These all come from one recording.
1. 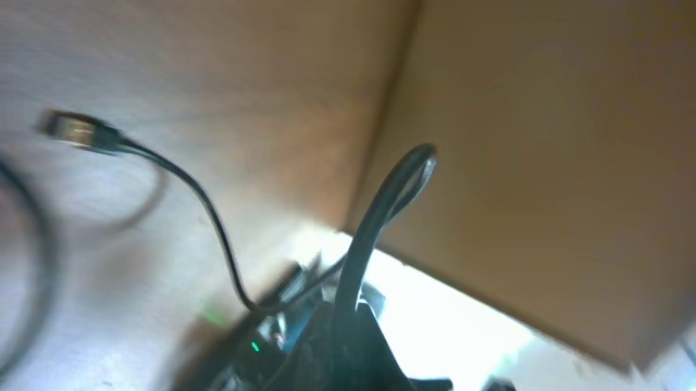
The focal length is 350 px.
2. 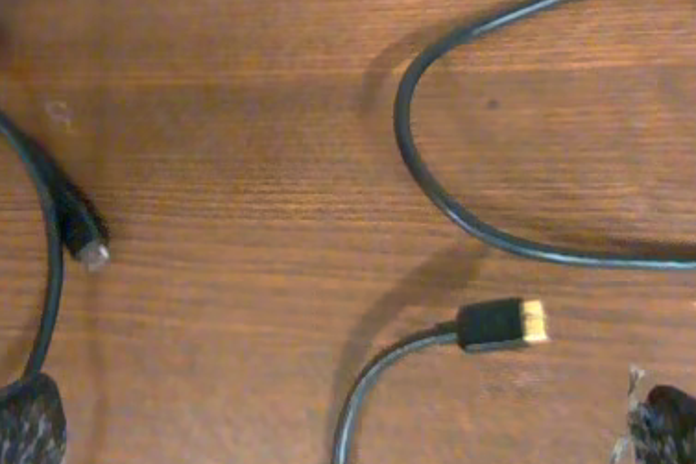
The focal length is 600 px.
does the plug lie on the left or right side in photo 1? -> left
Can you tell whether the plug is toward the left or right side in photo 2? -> right
